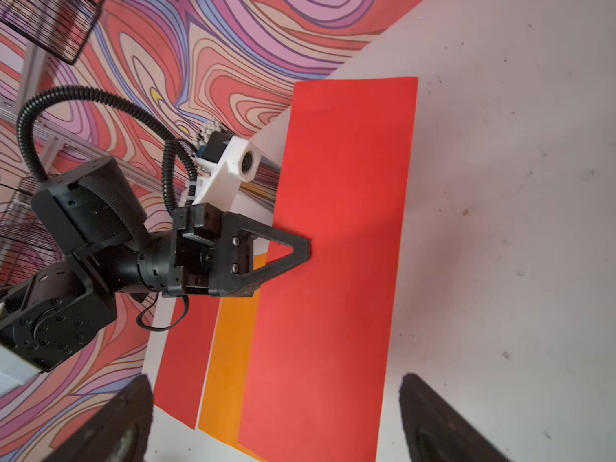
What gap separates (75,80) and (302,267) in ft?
2.548

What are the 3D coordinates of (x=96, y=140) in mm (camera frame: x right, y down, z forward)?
(-643, -256, 767)

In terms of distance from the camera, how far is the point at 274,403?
0.214 metres

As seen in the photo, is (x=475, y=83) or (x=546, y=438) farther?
(x=475, y=83)

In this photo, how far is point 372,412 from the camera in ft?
0.636

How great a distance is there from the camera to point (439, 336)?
11.98 inches

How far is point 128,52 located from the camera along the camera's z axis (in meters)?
0.566

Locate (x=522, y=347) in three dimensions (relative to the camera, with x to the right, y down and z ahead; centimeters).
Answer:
(18.8, 9.6, 26.3)

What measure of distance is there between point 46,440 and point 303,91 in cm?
85.3

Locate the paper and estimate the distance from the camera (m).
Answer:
(333,265), 0.223 m

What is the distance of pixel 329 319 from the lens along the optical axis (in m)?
0.215

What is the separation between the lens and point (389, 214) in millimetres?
218

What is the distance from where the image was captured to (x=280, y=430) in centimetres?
20.8

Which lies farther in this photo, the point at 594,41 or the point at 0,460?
the point at 0,460

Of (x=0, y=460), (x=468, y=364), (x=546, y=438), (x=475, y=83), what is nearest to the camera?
(x=546, y=438)

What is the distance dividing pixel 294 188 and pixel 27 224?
29.38 inches

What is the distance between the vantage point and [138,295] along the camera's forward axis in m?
0.260

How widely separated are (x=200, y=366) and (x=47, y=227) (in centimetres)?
42.5
